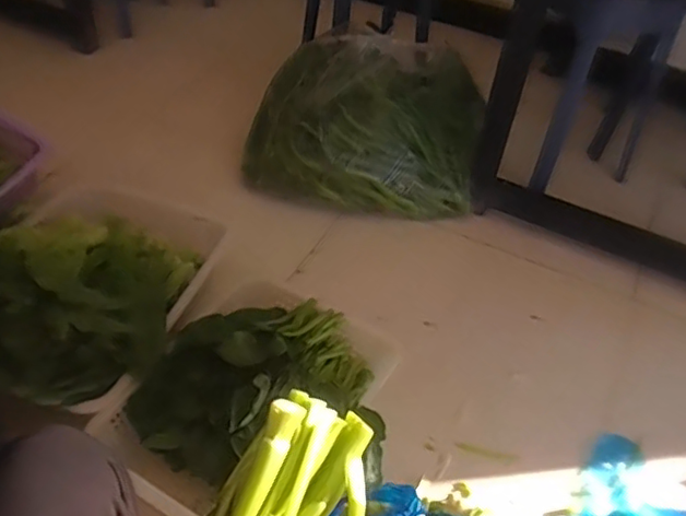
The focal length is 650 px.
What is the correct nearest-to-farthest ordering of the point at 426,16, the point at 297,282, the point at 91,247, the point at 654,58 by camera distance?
the point at 91,247 → the point at 297,282 → the point at 654,58 → the point at 426,16

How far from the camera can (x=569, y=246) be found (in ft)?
4.318

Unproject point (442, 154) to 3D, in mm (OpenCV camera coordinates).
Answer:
(200, -207, 1300)

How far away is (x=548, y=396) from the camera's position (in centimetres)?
104.5

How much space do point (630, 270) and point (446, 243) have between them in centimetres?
36.1

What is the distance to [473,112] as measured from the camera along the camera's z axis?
4.407ft

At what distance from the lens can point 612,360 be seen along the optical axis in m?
1.104

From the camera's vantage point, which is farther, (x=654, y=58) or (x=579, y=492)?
(x=654, y=58)

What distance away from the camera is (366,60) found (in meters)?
1.234

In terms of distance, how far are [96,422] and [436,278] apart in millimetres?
639

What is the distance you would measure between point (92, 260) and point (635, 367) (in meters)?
0.902

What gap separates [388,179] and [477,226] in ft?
0.703

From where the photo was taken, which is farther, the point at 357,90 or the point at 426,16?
the point at 426,16

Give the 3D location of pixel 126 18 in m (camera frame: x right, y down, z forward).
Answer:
(-0.554, -0.612, 1.657)

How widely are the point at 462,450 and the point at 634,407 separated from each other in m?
0.290

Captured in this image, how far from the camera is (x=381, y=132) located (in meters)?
1.239

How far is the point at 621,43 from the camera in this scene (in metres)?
1.551

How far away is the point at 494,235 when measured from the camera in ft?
4.312

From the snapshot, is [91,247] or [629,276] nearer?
[91,247]

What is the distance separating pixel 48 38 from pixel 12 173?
0.808 meters

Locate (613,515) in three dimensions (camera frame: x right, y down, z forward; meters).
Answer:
(0.379, 0.361, 0.911)

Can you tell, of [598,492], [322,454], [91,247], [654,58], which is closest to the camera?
[322,454]

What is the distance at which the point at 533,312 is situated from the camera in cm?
118.8
